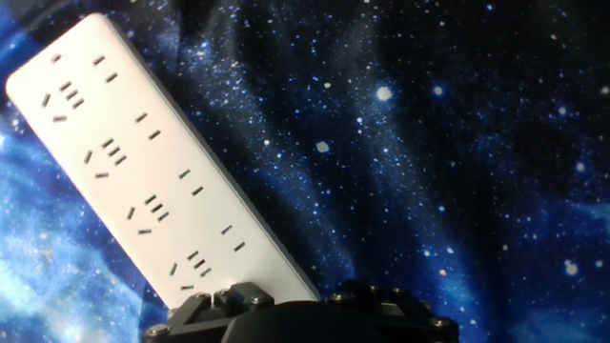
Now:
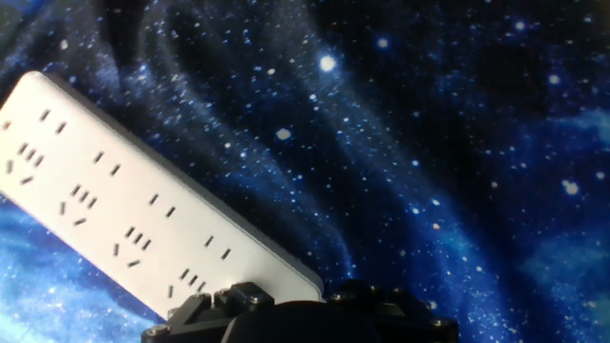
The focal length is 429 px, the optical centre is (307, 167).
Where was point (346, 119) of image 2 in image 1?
[386, 150]
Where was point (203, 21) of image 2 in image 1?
[276, 19]
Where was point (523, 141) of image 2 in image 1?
[540, 215]
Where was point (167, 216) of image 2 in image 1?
[192, 194]
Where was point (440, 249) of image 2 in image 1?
[440, 295]
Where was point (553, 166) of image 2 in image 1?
[560, 244]
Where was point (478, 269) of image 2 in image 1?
[472, 322]
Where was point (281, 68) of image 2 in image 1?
[337, 84]
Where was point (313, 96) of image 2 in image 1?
[359, 119]
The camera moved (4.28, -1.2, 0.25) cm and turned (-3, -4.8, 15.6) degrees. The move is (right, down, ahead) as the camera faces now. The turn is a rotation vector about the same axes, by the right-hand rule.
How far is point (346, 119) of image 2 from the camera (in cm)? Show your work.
Match in image 1: (386, 150)
Lens distortion: small
Without the rotation = (386, 150) rotated by (3, 4.8, -15.6) degrees = (413, 101)
Parallax in x = 413 - 346 = 67 px
Pixels from centre = 413 - 307 = 106 px
Depth = (focal length * move right - pixels from centre * move ahead) / parallax = (429 * 4.28 - 106 * 0.25) / 67 = (1836.12 - 26.5) / 67 = 1809.62 / 67 = 27.0 cm
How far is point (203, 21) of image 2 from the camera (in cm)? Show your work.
Match in image 1: (276, 19)
Lens distortion: small
Without the rotation = (276, 19) rotated by (3, 4.8, -15.6) degrees = (269, 4)
Parallax in x = 269 - 203 = 66 px
Pixels from centre = 269 - 307 = -38 px
Depth = (focal length * move right - pixels from centre * move ahead) / parallax = (429 * 4.28 - (-38) * 0.25) / 66 = (1836.12 - (-9.5)) / 66 = 1845.62 / 66 = 28.0 cm
